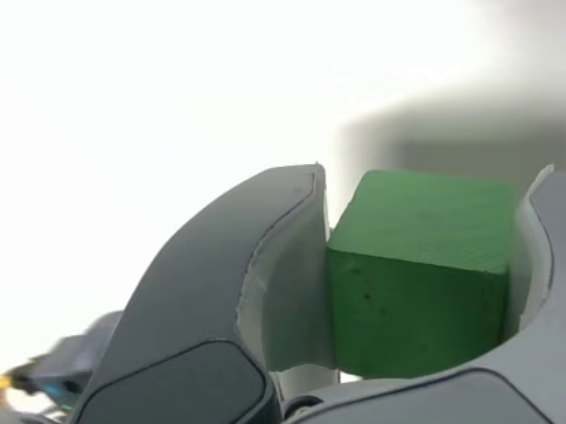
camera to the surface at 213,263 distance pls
8.9 centimeters
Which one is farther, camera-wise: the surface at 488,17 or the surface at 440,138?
the surface at 440,138
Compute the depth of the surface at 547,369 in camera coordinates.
5.9 centimeters
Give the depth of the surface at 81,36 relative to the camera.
20.7 centimeters
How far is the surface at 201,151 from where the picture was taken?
21.7 centimeters
